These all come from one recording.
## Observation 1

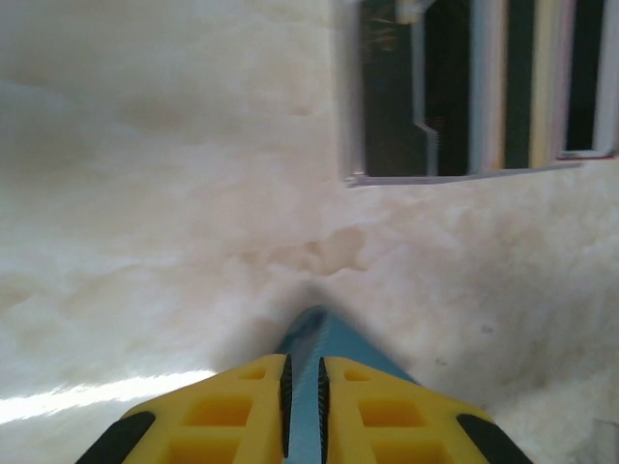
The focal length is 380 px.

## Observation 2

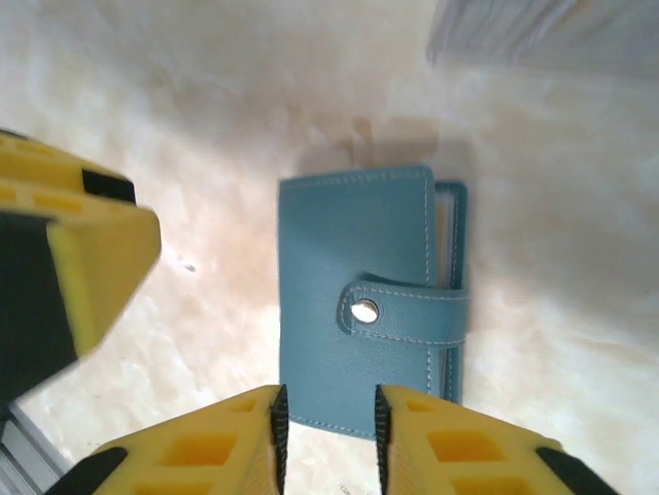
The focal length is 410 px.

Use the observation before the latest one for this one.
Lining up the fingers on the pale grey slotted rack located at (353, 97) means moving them 0.024 meters right and 0.050 meters up.
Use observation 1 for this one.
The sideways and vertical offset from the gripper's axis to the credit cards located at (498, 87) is 0.087 meters right and 0.057 meters up.
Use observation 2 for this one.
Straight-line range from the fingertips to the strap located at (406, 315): 0.061 meters.
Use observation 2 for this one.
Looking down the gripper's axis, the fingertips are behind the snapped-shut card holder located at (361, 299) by 0.059 meters.
